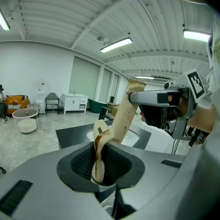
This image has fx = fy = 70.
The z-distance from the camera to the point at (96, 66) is 3.51 metres.
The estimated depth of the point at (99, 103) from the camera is 3.55 metres.
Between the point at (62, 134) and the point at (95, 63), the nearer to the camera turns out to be the point at (62, 134).
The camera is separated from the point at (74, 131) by 0.46 metres.
